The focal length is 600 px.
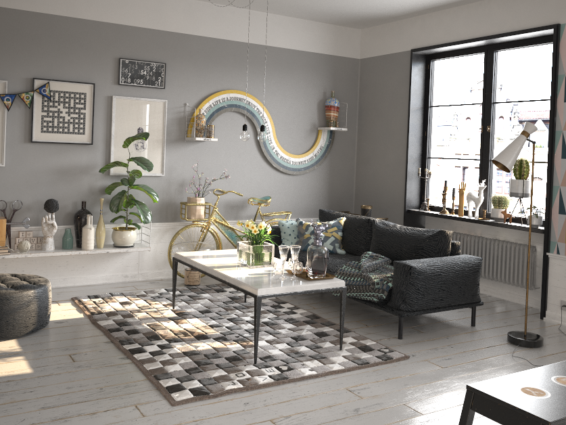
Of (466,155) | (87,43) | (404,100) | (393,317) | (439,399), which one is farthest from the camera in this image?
(466,155)

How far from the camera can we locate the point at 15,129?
550 cm

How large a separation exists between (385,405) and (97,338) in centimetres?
214

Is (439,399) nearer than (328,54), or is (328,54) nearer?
(439,399)

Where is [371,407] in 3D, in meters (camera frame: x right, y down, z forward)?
(0.49, 1.08, 3.44)

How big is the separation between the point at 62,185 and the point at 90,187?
27cm

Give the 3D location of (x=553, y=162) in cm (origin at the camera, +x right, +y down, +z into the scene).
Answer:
(240, -45, 533)

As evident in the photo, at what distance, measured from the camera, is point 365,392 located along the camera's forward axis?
3.65 meters

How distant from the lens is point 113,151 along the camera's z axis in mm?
5984

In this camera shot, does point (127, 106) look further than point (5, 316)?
Yes

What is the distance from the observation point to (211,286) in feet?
19.9

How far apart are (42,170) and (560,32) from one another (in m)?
4.92

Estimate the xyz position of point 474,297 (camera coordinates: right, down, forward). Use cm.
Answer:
(157, 69, 501)

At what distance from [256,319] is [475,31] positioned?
3896mm

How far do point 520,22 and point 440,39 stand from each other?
3.27 feet

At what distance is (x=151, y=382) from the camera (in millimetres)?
3623

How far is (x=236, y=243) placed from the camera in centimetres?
666

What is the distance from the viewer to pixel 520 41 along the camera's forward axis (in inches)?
228

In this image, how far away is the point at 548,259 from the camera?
17.7ft

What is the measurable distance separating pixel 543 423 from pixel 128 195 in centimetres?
452

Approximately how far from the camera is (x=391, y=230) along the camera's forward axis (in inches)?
219

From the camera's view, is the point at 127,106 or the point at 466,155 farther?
the point at 466,155

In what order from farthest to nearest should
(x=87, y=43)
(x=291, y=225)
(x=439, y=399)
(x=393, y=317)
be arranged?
(x=291, y=225) → (x=87, y=43) → (x=393, y=317) → (x=439, y=399)
